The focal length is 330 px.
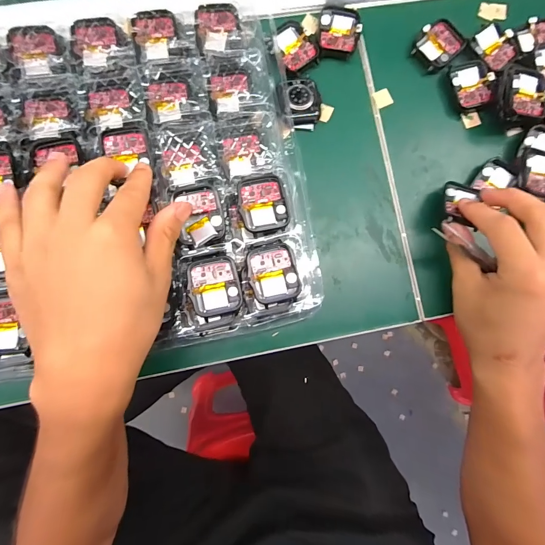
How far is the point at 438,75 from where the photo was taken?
306mm

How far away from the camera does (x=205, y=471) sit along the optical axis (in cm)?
43.8

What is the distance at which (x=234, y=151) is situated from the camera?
26.5cm

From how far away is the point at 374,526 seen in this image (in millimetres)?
377

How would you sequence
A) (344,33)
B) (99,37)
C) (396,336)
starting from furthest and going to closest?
(396,336), (344,33), (99,37)

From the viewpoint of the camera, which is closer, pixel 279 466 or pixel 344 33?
pixel 344 33

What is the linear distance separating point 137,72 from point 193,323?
0.682 ft

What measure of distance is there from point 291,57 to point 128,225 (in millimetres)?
218

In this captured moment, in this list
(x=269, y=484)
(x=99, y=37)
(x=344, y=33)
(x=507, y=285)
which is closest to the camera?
(x=507, y=285)

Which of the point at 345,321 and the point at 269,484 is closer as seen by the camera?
the point at 345,321

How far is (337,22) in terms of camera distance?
11.81 inches

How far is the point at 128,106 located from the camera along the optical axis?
0.26 metres

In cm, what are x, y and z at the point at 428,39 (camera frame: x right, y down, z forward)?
(14.5, -21.6, 30.3)

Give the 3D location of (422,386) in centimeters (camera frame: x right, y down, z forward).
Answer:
(45.2, 34.3, 98.3)

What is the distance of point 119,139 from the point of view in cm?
25.2

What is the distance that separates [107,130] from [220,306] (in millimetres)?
162

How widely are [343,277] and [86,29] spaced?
0.973 feet

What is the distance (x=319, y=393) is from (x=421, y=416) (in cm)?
72.3

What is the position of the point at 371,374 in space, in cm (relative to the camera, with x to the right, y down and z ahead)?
(31.7, 32.4, 104.0)

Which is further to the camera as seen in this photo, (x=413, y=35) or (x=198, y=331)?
(x=413, y=35)

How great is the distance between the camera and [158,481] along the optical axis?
415 millimetres

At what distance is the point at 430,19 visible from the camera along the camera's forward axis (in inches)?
11.99

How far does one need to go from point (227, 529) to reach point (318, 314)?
12.72 inches
